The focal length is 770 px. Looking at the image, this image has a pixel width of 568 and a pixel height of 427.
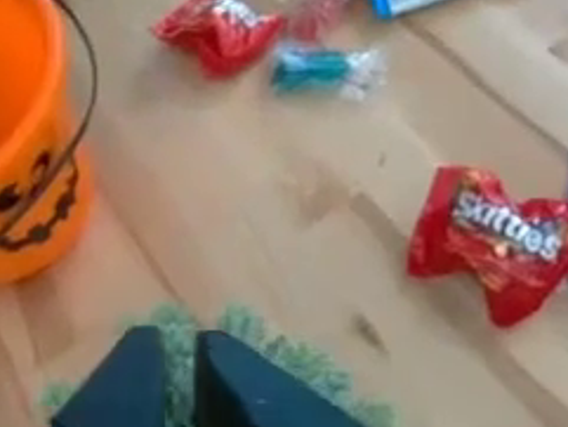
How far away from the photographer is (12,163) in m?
0.33

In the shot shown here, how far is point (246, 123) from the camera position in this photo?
48.2cm

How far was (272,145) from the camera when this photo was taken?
0.47 metres

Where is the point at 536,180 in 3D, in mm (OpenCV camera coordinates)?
(128, -17, 436)

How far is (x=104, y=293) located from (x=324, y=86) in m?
0.18

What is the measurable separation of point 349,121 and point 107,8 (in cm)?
20.6

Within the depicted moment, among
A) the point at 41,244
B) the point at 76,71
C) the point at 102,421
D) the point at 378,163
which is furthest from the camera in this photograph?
the point at 76,71

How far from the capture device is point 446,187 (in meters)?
0.41

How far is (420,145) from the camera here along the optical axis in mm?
457

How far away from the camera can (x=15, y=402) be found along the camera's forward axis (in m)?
0.41

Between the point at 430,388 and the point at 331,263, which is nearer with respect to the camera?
the point at 430,388

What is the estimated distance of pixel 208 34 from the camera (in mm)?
488

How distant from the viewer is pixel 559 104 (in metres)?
0.46

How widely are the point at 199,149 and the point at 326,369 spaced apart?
210 mm

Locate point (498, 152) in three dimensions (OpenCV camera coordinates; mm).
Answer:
(112, -32, 447)

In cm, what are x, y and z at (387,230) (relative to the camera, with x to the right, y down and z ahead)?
(5.3, 0.9, 43.4)

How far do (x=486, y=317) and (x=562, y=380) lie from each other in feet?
0.14

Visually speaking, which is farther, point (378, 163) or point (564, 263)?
point (378, 163)

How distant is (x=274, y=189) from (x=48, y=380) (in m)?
0.17

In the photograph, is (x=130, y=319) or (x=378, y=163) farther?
(x=378, y=163)

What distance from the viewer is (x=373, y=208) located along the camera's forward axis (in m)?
0.44

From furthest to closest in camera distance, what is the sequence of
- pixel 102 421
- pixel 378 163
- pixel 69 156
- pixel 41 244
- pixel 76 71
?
pixel 76 71
pixel 378 163
pixel 41 244
pixel 69 156
pixel 102 421

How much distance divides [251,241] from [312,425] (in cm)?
36.5
